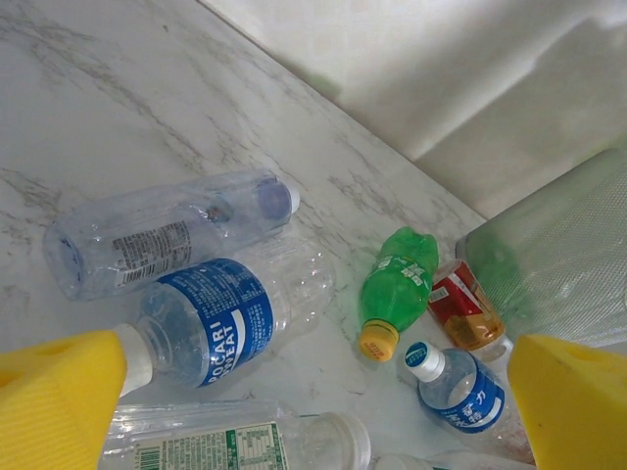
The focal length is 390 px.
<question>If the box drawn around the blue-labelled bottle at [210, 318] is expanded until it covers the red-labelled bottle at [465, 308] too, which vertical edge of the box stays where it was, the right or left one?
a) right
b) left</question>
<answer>b</answer>
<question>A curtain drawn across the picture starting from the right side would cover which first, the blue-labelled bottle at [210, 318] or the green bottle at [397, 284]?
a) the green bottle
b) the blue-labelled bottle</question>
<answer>a</answer>
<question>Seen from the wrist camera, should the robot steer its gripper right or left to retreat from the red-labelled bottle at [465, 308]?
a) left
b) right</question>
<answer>a</answer>
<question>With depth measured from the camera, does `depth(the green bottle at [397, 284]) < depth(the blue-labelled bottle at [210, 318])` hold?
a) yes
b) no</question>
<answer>b</answer>
